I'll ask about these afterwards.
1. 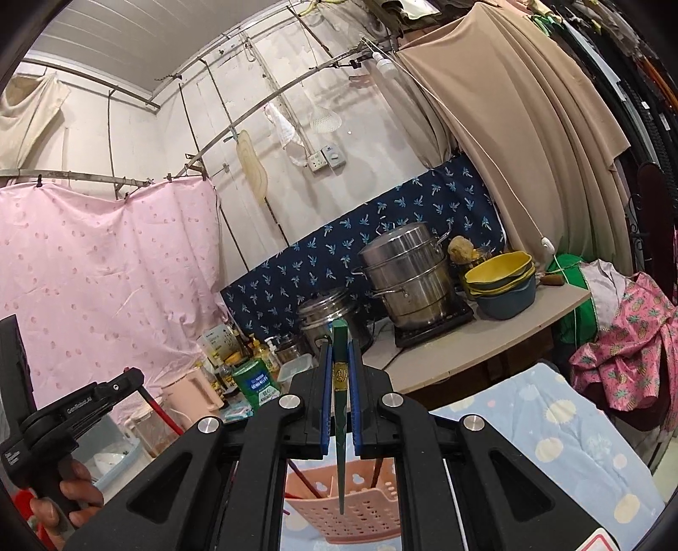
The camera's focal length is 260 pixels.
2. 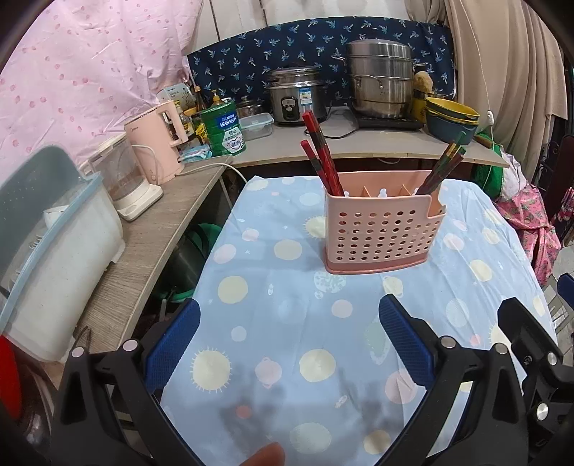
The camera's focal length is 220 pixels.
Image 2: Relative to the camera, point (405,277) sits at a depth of 12in.
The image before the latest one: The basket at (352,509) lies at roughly 9in from the camera.
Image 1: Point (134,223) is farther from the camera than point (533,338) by 11in.
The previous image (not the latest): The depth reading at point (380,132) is 46in.
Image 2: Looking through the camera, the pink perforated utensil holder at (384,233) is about 11in away.
